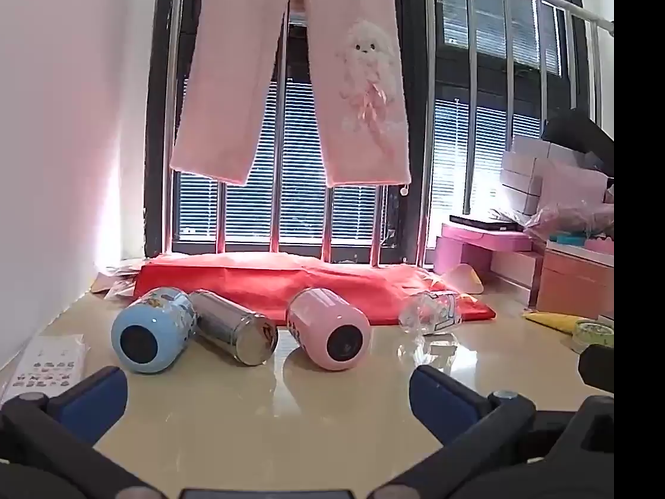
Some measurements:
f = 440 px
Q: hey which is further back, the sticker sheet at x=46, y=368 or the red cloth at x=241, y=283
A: The red cloth.
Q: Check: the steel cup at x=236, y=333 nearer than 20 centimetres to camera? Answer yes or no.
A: No.
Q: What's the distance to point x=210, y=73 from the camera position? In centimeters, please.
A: 91.2 centimetres.
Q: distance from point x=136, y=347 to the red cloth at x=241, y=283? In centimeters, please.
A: 35.8 centimetres.
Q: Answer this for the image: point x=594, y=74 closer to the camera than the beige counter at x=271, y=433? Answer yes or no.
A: No.
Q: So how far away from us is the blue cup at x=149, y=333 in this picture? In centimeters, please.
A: 45.4 centimetres.
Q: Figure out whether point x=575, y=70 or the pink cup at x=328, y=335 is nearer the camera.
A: The pink cup at x=328, y=335.
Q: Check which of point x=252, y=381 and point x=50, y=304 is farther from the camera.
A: Point x=50, y=304.
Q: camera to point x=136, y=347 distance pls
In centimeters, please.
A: 45.8 centimetres.
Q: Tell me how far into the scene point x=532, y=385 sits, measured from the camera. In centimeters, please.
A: 49.0 centimetres.
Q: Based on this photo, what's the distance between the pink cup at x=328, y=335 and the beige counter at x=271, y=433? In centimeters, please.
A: 15.8 centimetres.
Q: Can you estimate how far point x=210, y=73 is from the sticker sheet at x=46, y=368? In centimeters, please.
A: 71.4 centimetres.
